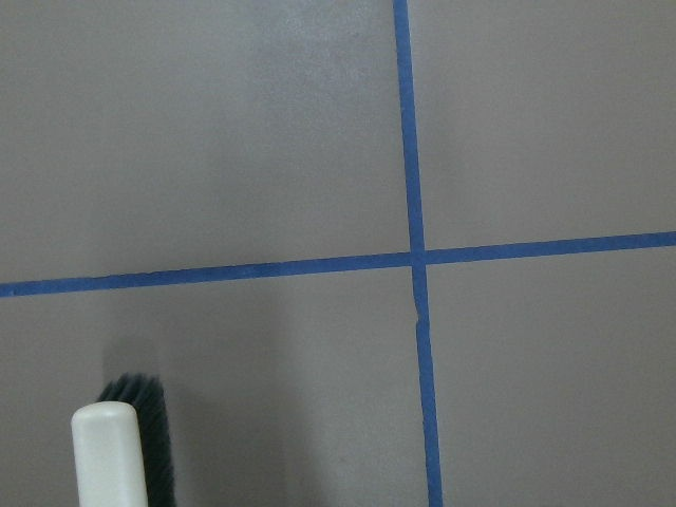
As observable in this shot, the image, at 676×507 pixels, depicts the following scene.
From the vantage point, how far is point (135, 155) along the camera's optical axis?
340 mm

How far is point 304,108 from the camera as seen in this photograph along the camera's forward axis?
34.0 centimetres

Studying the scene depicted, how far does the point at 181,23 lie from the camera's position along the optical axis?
0.34 meters

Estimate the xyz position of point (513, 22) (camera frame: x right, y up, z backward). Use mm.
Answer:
(121, 160, -339)

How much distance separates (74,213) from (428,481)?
1.018 ft

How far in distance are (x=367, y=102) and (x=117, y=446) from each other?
0.885 feet

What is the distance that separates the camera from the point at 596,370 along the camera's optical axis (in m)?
0.34

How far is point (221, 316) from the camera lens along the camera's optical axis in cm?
34.1

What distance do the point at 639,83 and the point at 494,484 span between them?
0.978ft

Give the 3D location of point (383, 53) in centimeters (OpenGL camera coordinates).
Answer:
(3.1, 13.8, -33.9)

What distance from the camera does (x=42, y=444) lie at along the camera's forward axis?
0.34 metres

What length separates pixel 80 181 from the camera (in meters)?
0.34

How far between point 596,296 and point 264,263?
23.3cm

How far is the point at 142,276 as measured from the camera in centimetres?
34.1

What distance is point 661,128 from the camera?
0.34 meters

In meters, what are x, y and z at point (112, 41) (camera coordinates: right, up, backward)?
(-0.158, 0.146, -0.339)

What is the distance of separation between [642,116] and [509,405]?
0.729 feet

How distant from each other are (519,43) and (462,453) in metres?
0.29
